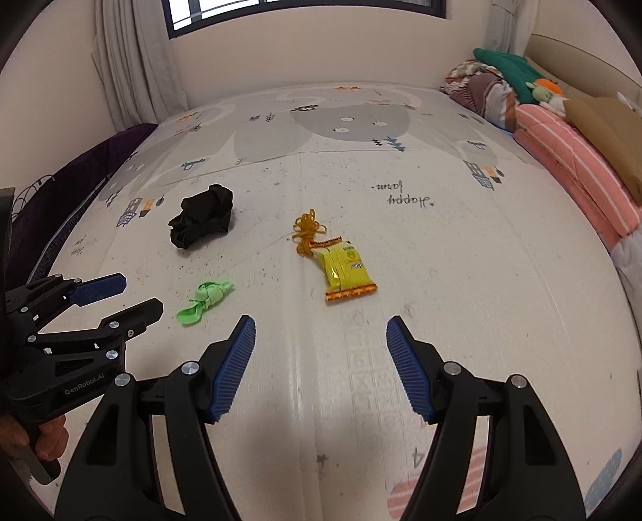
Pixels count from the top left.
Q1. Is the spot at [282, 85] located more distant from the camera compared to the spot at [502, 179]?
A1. Yes

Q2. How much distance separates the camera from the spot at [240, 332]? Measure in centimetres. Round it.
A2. 10 cm

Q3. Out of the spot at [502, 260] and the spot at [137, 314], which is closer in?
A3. The spot at [137, 314]

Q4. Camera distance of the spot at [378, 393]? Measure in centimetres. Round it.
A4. 23 cm

